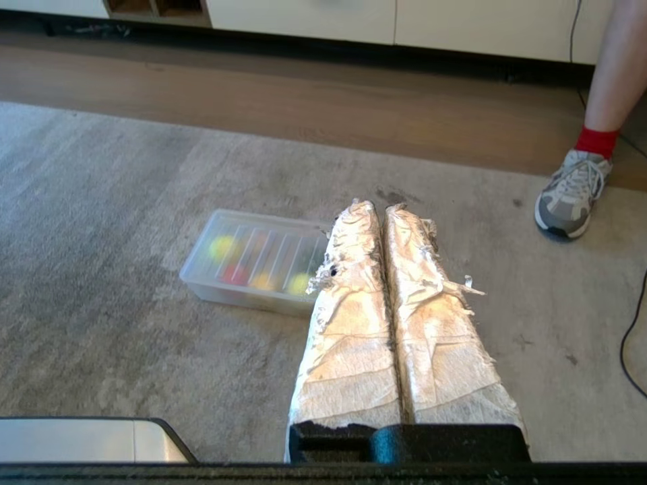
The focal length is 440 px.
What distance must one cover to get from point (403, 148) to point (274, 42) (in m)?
0.717

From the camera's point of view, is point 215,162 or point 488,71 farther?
point 488,71

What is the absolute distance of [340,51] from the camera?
1494 millimetres

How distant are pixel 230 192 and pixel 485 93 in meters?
0.823

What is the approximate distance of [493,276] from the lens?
87.1 cm

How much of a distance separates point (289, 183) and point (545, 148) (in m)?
0.682

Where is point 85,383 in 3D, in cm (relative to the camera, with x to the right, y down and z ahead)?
(-41.7, 24.9, 77.6)

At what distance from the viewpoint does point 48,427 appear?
478 millimetres

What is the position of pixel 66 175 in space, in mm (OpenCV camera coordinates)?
(-663, -172, 1146)

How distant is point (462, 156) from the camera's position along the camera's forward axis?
43.90 inches

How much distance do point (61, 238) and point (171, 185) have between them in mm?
267

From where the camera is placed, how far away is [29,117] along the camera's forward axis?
1.332 meters

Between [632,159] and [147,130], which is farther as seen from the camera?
[147,130]

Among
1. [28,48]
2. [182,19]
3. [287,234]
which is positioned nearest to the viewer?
[287,234]

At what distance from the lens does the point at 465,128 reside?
119.4 centimetres

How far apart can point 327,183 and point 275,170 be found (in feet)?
0.463

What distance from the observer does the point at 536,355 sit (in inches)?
29.91

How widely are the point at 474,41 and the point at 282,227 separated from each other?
2.608 ft

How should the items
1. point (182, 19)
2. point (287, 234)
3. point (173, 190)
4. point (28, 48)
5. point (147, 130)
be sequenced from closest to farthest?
point (287, 234), point (173, 190), point (147, 130), point (182, 19), point (28, 48)

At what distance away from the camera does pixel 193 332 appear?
82.7cm

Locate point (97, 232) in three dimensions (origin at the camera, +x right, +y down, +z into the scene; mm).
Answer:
(-512, -23, 1006)

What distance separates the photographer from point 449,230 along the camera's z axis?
95.2cm

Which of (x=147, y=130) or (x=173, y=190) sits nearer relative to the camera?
(x=173, y=190)
